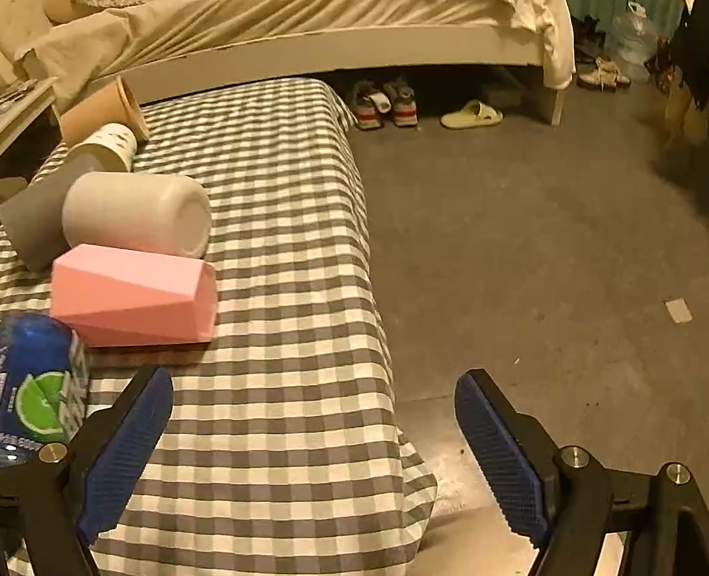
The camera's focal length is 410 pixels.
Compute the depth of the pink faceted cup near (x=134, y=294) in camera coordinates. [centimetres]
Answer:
20.2 cm
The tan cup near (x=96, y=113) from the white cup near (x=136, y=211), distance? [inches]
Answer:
8.9 in
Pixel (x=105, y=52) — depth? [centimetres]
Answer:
99.7 cm
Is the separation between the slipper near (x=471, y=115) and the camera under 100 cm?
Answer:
No
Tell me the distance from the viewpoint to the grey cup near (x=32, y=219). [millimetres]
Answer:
253 mm
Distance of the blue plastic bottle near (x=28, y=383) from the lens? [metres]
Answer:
0.157 m
